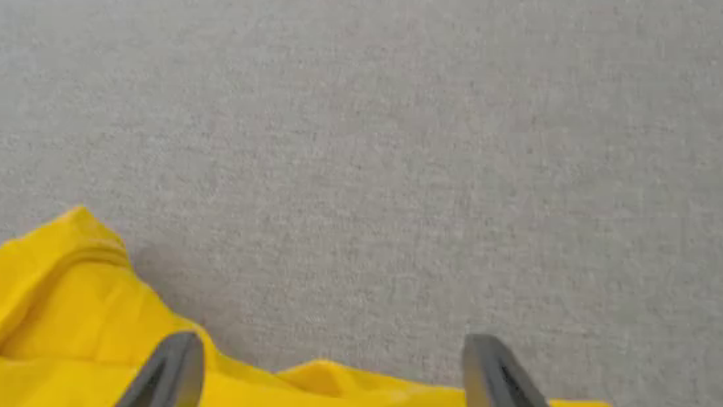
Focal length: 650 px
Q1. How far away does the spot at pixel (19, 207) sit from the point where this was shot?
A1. 272mm

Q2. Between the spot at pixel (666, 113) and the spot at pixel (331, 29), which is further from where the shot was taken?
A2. the spot at pixel (331, 29)

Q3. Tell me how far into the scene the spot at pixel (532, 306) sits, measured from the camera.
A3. 217mm

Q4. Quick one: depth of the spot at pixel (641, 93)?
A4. 284mm

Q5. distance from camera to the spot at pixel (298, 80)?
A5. 311mm

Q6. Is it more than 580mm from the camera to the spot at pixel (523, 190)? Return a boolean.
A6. false

